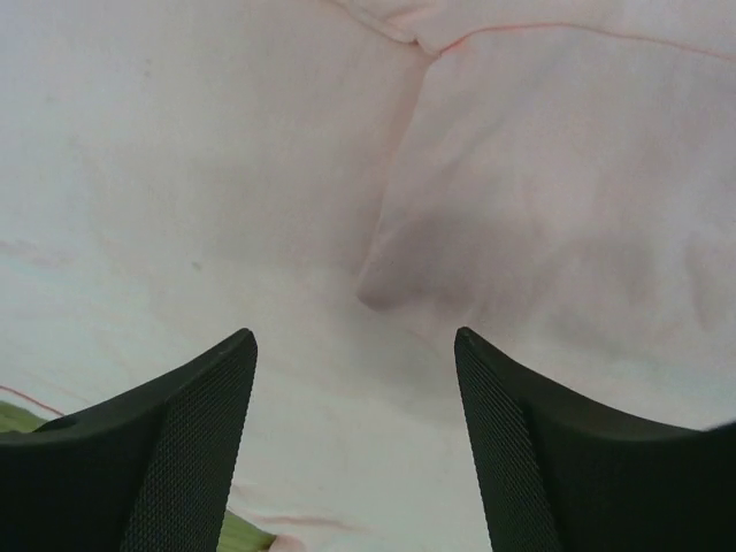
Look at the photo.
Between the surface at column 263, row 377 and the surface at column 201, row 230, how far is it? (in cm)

7.7 centimeters

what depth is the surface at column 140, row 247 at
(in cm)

20.5 centimeters

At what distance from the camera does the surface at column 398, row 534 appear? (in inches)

9.6 inches

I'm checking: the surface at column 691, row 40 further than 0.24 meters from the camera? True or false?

false

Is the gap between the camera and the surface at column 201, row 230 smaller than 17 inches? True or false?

true

